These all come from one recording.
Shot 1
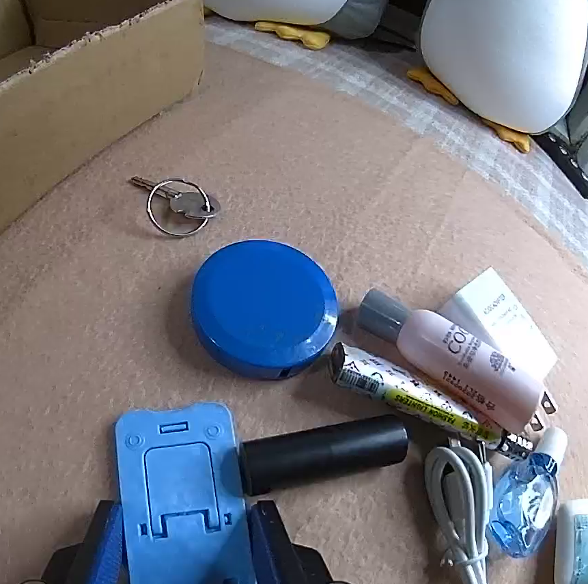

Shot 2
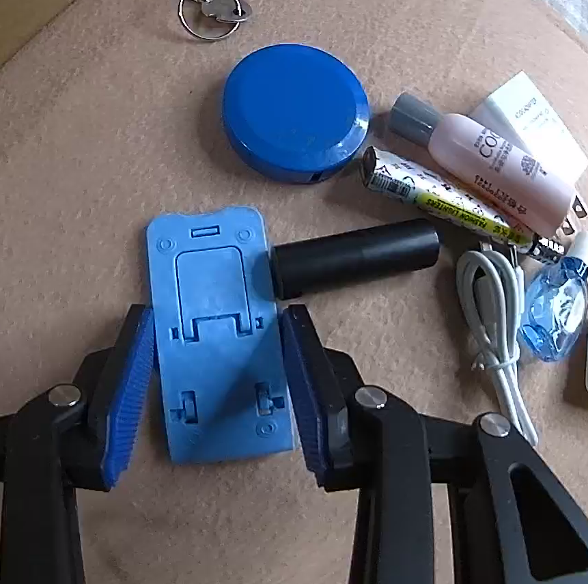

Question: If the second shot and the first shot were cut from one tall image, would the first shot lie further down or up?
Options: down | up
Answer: up

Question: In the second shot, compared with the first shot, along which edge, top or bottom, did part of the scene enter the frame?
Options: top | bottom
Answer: bottom

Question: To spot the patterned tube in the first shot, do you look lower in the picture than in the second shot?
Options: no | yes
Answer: yes

